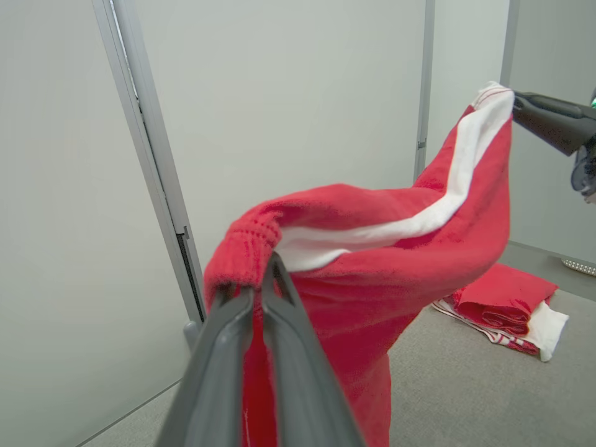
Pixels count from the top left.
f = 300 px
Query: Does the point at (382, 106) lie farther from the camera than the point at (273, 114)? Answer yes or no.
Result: yes
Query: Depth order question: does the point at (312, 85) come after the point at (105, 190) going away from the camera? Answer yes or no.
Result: yes
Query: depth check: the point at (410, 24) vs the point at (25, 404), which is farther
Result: Probably the point at (410, 24).
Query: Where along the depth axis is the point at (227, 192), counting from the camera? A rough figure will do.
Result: Maybe 0.78 m.
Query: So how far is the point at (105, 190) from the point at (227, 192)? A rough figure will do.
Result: 0.29 m
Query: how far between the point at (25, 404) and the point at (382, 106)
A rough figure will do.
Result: Looks like 1.34 m.
